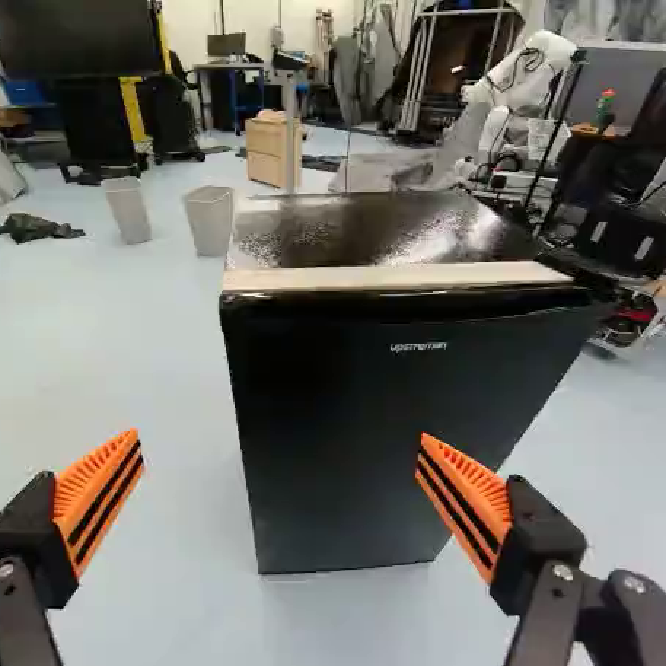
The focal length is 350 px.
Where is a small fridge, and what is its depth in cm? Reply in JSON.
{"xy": [400, 421], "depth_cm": 52.2}
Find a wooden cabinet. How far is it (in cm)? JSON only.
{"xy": [273, 149], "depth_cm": 319.2}
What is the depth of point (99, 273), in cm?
214.9
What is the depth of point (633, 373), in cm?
146.6
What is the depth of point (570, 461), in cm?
113.7
